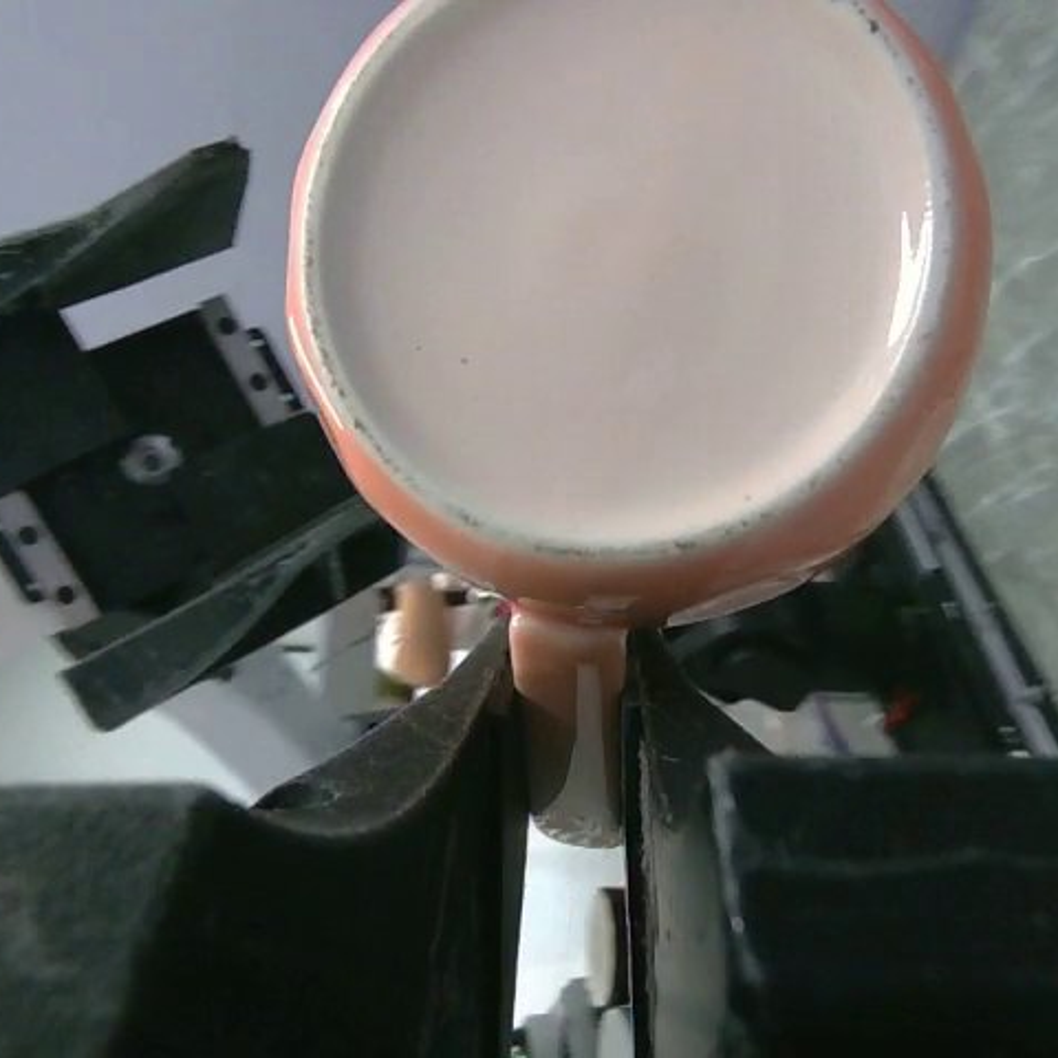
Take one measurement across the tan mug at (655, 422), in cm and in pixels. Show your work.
Real span ≈ 6.9 cm
Edges: (325, 422), (951, 422)
Span in the image = 951 - 325 = 626 px
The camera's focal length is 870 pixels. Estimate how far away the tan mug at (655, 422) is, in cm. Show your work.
Depth = focal length · real span / span in the image = 870 · 6.9 / 626 = 9.6 cm
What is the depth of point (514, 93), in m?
0.097
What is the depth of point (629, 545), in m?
0.090
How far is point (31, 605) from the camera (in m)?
0.239
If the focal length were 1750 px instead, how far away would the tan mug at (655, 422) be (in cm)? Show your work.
Depth = focal length · real span / span in the image = 1750 · 6.9 / 626 = 19.3 cm
